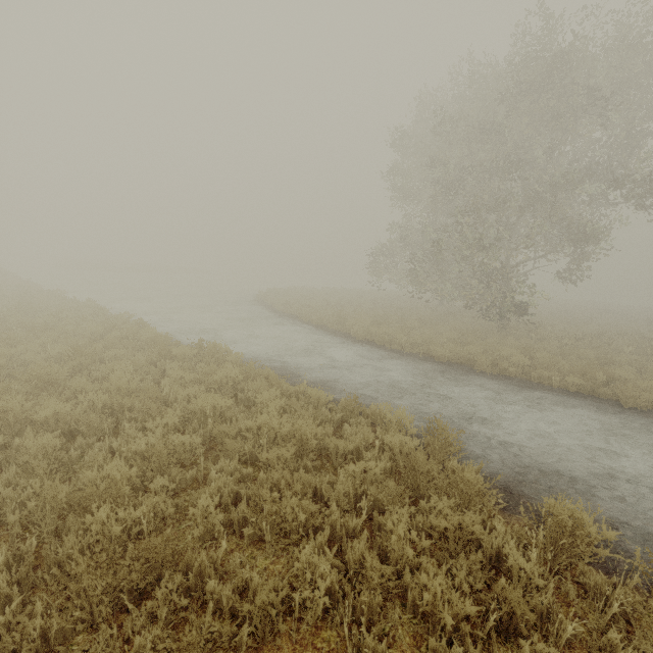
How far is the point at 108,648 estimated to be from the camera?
260 centimetres

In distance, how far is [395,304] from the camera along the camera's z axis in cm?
2545

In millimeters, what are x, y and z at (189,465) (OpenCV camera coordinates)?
(-2134, 2166, 5078)

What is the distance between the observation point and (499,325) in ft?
55.8

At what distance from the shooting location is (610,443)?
275 inches

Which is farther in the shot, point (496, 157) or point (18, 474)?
point (496, 157)

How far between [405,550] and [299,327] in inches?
542

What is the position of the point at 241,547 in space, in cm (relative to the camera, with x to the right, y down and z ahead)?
(-97, 252, 372)

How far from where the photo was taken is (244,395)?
7.30 meters

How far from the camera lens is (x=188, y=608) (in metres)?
3.04

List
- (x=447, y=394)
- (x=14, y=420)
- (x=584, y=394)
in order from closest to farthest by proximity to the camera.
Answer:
(x=14, y=420), (x=447, y=394), (x=584, y=394)

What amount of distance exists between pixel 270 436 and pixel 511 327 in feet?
52.2

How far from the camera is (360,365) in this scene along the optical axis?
1104 centimetres

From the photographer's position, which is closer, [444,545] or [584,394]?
[444,545]

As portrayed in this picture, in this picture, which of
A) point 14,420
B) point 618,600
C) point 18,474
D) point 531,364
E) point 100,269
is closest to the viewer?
point 618,600

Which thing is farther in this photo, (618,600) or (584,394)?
(584,394)

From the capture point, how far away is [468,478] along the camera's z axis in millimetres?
4191

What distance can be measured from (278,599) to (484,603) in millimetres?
1934

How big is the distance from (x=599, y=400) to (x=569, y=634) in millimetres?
8547

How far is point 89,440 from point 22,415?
116cm

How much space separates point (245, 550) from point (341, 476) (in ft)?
4.77

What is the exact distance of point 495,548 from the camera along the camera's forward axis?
361 cm

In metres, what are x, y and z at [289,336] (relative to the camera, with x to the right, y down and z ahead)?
(-1.69, 0.44, 14.80)
